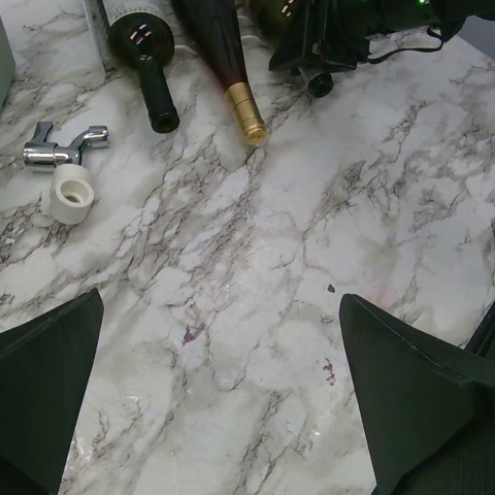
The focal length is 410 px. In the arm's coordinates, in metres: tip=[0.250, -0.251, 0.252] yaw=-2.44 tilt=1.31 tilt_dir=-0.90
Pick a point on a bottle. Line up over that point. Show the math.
Bottle: at (139, 36)
Spot straight below the gripper: (199, 384)
Gap right in the image: about -0.079 m
Gap up in the image: about 0.335 m
Image right, in the arm's axes = (cos(yaw), sin(yaw)) = (cos(-2.44), sin(-2.44)) = (-0.764, -0.645)
Image up, in the arm's axes = (-sin(yaw), cos(yaw)) = (0.645, -0.764)
Move = gap right * image right + gap up * image up = -0.079 * (-0.764, -0.645) + 0.335 * (0.645, -0.764) = (0.276, -0.205) m
Target = tip + move = (0.250, -0.251) + (0.276, -0.205) = (0.526, -0.456) m
Length of the move = sqrt(0.276^2 + (-0.205)^2) = 0.344 m
Lined up before moving (within 0.02 m)? 0.344 >= 0.02, so no
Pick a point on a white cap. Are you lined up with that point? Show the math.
White cap: at (71, 195)
Spot straight below the gripper: (199, 384)
Gap right in the image: about -0.127 m
Gap up in the image: about 0.160 m
Image right, in the arm's axes = (cos(yaw), sin(yaw)) = (cos(-2.44), sin(-2.44)) = (-0.764, -0.645)
Image up, in the arm's axes = (-sin(yaw), cos(yaw)) = (0.645, -0.764)
Move = gap right * image right + gap up * image up = -0.127 * (-0.764, -0.645) + 0.160 * (0.645, -0.764) = (0.200, -0.040) m
Target = tip + move = (0.250, -0.251) + (0.200, -0.040) = (0.450, -0.291) m
Length of the move = sqrt(0.200^2 + (-0.040)^2) = 0.204 m
Lined up (within 0.02 m)? 0.204 >= 0.02, so no
